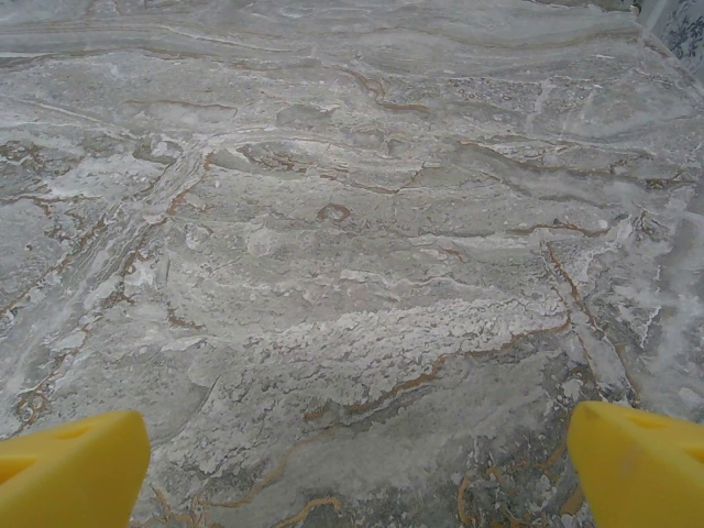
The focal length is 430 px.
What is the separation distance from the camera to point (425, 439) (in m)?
0.141

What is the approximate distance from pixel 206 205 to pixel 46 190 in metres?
0.082

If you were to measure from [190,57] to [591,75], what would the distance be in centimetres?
26.0

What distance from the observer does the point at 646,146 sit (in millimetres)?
230

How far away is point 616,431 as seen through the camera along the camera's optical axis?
79mm

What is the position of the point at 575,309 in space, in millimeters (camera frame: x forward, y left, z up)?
(170, -89, -18)

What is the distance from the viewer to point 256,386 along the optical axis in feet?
0.497

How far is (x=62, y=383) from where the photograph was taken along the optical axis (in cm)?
15.2

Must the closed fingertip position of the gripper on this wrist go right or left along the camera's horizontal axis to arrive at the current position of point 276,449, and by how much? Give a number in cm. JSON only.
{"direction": "left", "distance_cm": 2.6}

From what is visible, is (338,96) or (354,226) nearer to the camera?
(354,226)

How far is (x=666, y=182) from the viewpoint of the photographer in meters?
0.214

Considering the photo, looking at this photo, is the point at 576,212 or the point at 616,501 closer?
the point at 616,501

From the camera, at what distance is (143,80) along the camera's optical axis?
0.876ft

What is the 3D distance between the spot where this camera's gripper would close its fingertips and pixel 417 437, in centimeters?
5.6

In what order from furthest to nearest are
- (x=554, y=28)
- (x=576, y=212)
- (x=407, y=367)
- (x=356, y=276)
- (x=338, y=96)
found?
1. (x=554, y=28)
2. (x=338, y=96)
3. (x=576, y=212)
4. (x=356, y=276)
5. (x=407, y=367)

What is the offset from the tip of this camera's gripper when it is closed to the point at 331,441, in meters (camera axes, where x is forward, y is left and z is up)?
(0.047, 0.008, -0.023)

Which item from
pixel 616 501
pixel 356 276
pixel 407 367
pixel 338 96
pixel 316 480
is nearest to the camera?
pixel 616 501

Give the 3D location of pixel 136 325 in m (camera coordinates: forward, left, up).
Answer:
(0.166, 0.084, -0.024)

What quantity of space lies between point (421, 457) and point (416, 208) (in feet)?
0.360

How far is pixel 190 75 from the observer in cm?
27.0

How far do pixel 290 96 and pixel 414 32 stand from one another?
11.4cm

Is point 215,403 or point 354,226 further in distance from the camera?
point 354,226

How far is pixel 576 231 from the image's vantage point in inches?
7.63

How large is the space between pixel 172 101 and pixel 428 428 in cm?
23.0

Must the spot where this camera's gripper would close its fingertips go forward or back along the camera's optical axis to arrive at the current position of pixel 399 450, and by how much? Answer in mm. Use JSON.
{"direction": "forward", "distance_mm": 46}

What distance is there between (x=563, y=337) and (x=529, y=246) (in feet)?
0.144

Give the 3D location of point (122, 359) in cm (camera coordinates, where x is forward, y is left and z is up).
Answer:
(15.8, 8.5, -3.5)
